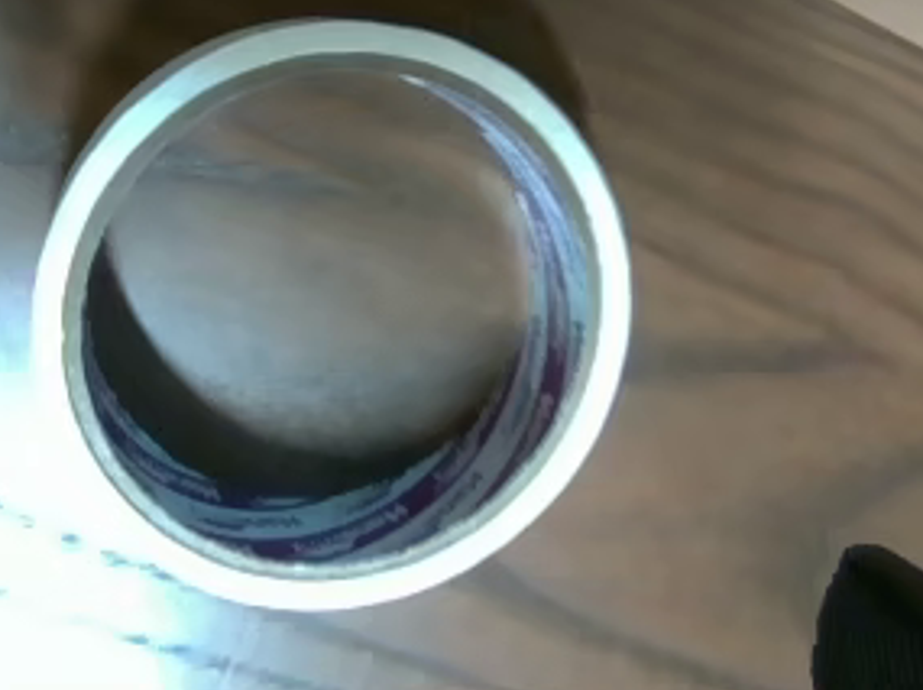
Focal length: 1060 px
- Edge to edge, how wide is the tape roll @ (x=354, y=549), in centimetres?
- The tape roll @ (x=354, y=549): about 8.9 cm.
- What distance separates the tape roll @ (x=354, y=549) from the camera, in centimetres?
- Its depth is about 16.9 cm.
